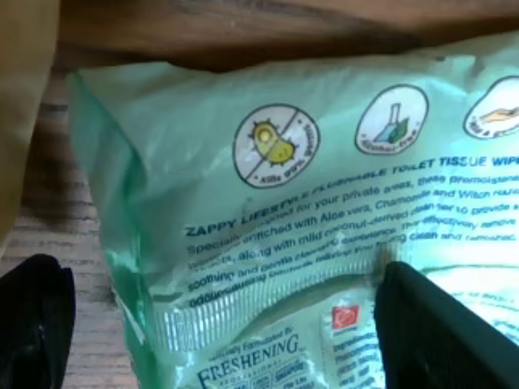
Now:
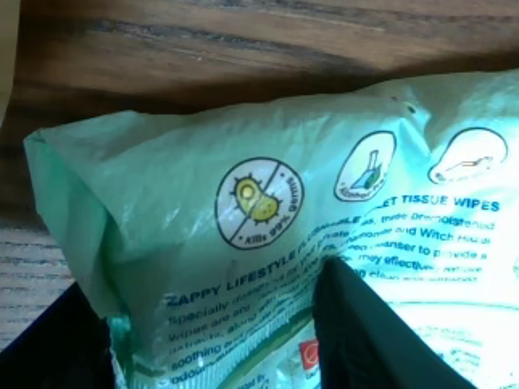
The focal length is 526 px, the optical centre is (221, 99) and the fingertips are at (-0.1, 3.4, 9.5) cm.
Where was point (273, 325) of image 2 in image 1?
[300, 276]
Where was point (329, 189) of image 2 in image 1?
[349, 140]
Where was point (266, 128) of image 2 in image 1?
[288, 77]
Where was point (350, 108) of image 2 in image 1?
[373, 64]
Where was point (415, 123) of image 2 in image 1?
[446, 75]
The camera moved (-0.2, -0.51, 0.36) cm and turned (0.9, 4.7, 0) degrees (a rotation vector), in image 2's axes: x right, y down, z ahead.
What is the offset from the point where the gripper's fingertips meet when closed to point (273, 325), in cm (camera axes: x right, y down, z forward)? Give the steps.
Match in image 1: (300, 276)
Lens distortion: small
Without the rotation = (300, 276) rotated by (-0.9, -4.7, 0) degrees = (257, 284)
Parallax in y = 284 - 325 = -41 px
Pixels from centre = 284 - 99 = 185 px
Depth = (focal length * move down - pixels from centre * move ahead) / parallax = (526 * (-0.51) - 185 * 0.36) / (-41) = (-268.26 - 66.6) / (-41) = -334.86 / (-41) = 8.2 cm
Right of the camera = (x - centre x) * depth / focal length = (273 - 221) * 8.2 / 526 = 0.8 cm
Down from the camera = (y - centre y) * depth / focal length = (325 - 99) * 8.2 / 526 = 3.5 cm
Offset = (right, down, depth) - fingertips = (0.8, 3.5, 8.2) - (-0.1, 3.4, 9.5) = (0.9, 0.1, -1.3) cm
Between the fingers? yes
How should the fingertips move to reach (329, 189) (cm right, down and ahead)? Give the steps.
Match in image 1: (349, 140)
Lens distortion: small
Without the rotation = (349, 140) rotated by (-0.9, -4.7, 0) degrees = (304, 148)
Parallax in y = 148 - 189 = -41 px
Pixels from centre = 148 - 99 = 49 px
Depth = (focal length * move down - pixels from centre * move ahead) / parallax = (526 * (-0.51) - 49 * 0.36) / (-41) = (-268.26 - 17.64) / (-41) = -285.9 / (-41) = 7.0 cm
Right of the camera = (x - centre x) * depth / focal length = (329 - 221) * 7.0 / 526 = 1.4 cm
Down from the camera = (y - centre y) * depth / focal length = (189 - 99) * 7.0 / 526 = 1.2 cm
Offset = (right, down, depth) - fingertips = (1.4, 1.2, 7.0) - (-0.1, 3.4, 9.5) = (1.5, -2.2, -2.5) cm
Between the fingers? no
